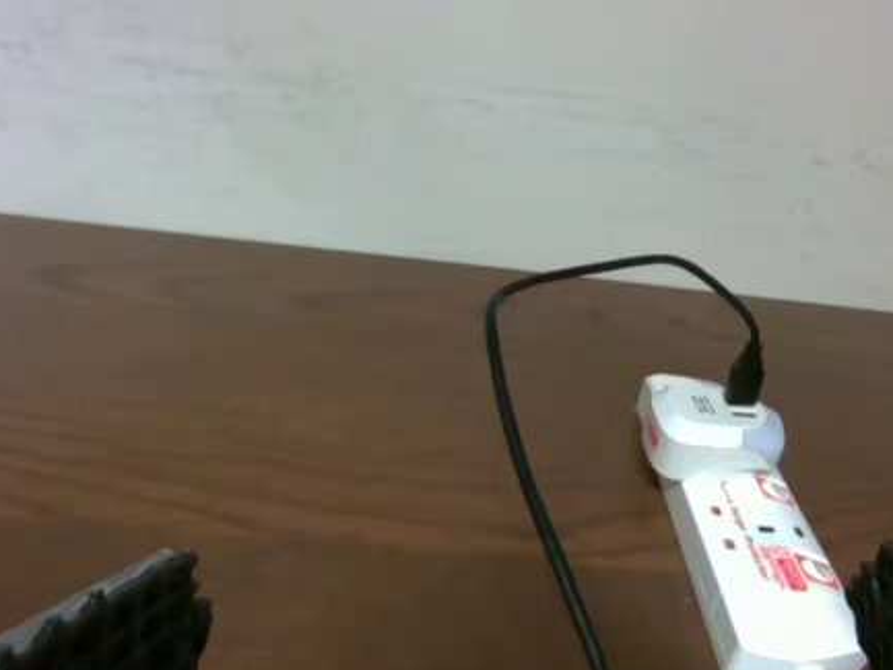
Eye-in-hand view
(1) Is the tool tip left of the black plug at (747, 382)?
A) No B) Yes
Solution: B
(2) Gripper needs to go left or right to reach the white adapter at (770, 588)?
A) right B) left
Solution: A
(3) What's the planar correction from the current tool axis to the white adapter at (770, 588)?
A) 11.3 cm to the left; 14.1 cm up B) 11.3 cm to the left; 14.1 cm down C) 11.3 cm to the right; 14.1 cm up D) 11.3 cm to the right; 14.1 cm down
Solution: D
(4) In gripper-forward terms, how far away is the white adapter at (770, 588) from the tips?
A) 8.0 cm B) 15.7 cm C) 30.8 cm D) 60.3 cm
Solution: B
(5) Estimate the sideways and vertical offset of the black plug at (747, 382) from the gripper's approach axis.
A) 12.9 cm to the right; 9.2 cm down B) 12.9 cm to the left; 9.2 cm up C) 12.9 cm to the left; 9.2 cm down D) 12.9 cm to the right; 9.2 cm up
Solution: A
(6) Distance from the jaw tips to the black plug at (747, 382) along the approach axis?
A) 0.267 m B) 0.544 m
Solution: A
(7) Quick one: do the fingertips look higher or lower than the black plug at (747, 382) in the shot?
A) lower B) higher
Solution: A
